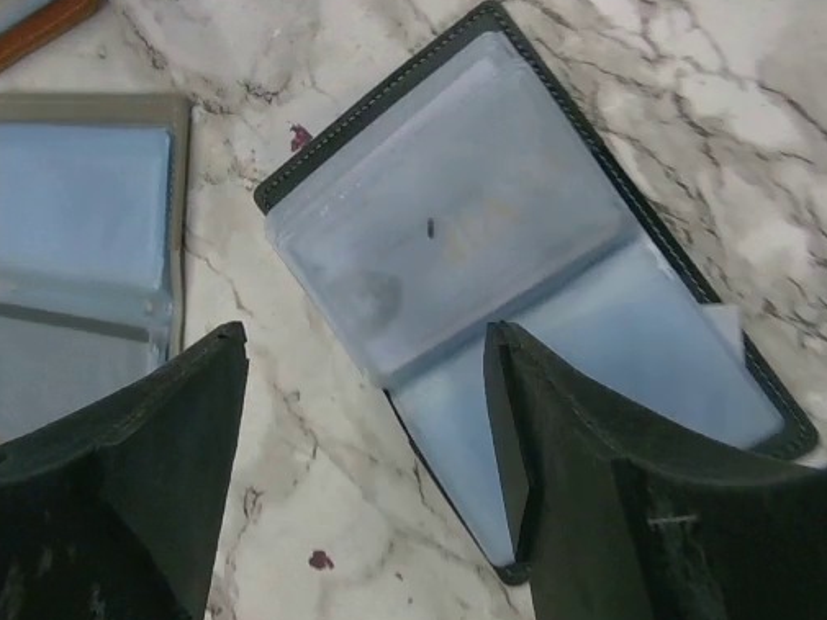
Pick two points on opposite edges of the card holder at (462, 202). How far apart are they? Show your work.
Actual size ≈ 10.0 cm
Opposite edges: (395, 409), (657, 218)
Size in pixels = √((657 - 395)² + (409 - 218)²) = 324 px
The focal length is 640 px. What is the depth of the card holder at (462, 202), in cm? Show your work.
Depth = focal length × actual size / size in pixels = 640 × 10.0 / 324 = 19.8 cm
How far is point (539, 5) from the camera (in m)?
0.196
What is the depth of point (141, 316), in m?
0.243
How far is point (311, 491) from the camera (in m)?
0.232
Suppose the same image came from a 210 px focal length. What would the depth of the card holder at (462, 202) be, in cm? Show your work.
Depth = focal length × actual size / size in pixels = 210 × 10.0 / 324 = 6.5 cm
